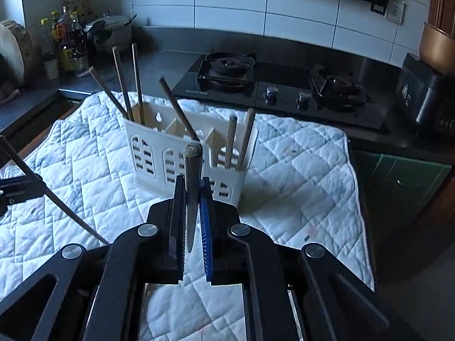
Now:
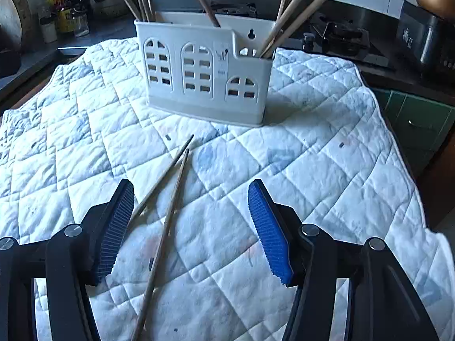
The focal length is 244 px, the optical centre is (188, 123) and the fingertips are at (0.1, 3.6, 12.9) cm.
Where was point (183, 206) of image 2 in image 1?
[155, 290]
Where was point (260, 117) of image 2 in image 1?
[236, 207]
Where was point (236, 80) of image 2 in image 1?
[211, 182]
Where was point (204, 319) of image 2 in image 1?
out of view
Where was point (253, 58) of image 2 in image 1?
[227, 169]
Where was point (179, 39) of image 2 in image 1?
[161, 144]
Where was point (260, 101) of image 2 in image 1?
[234, 199]
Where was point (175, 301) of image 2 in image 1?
out of view
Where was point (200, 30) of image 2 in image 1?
[179, 141]
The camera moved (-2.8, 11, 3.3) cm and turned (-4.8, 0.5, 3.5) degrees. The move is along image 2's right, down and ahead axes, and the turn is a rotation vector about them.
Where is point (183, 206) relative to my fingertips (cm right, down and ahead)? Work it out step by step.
Match in image 1: (155, 290)
Lens distortion: too large to triangulate
Estimated depth ≈ 24.6 cm
Right of the camera ≈ -0.5 cm
Down from the camera ≈ 8.8 cm
Offset = (right, down, depth) - fingertips = (-0.5, 8.8, 24.6) - (0.1, 3.6, 12.9) = (-0.6, 5.2, 11.7) cm
Between the fingers? no
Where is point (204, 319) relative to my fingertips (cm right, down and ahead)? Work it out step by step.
Match in image 1: out of view, so can't triangulate
Estimated depth ≈ 15.2 cm
Right of the camera ≈ 1.3 cm
Down from the camera ≈ 16.2 cm
Offset = (right, down, depth) - fingertips = (1.3, 16.2, 15.2) - (0.1, 3.6, 12.9) = (1.2, 12.6, 2.3) cm
Between the fingers? no
